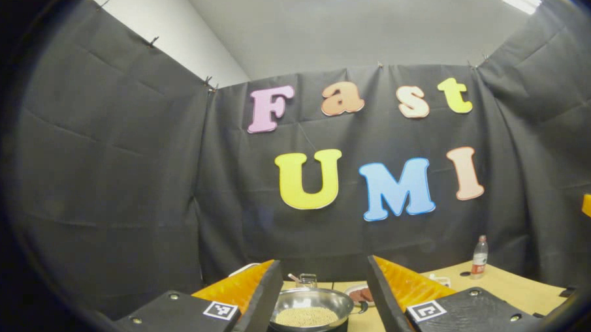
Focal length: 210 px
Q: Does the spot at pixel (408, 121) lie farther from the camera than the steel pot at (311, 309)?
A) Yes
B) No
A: A
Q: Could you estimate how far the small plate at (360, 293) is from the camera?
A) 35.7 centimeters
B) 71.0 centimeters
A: B
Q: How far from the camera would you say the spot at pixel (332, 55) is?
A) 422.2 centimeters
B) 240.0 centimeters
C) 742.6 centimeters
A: B
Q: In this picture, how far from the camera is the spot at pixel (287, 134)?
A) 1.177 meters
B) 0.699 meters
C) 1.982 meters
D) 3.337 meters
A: A
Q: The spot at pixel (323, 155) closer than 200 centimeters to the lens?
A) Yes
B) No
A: A
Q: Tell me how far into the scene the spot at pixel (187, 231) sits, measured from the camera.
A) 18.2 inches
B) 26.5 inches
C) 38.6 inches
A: C
